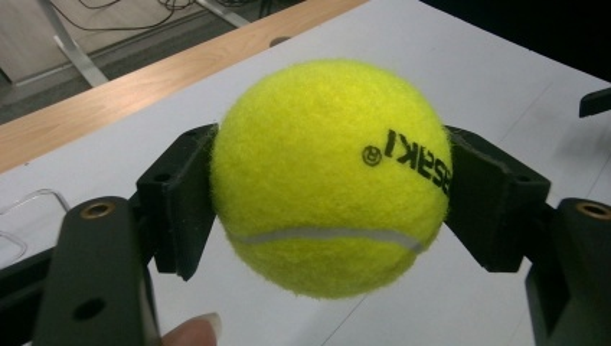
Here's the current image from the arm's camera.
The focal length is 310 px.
Where along the depth axis is the ball at (327, 176), counting from the camera in inches? Round it. Number only.
Answer: 3
Roughly how far is point (479, 90) from the ball at (327, 176) in the actual scene in inches? Round it. Number only.
Answer: 16
how far away is point (479, 90) from the camera in this shot
In inches, please. Round it. Number only.
Answer: 16
Please estimate how far point (0, 120) lies from point (25, 293). In inches, please. Round it. Number only.
Answer: 68
Which is at less depth: point (0, 120) or point (427, 218)?
Answer: point (427, 218)
How far is point (359, 221) from where the picture was taken in inches? Round it. Number only.
Answer: 3
Taking depth into account, what's the distance between point (427, 218) and point (499, 165) in inches? Round it. Number only.
Answer: 1
Tell me how far into the scene point (353, 284) sits, measured from the camera. In inches, please. Round it. Number only.
Answer: 3
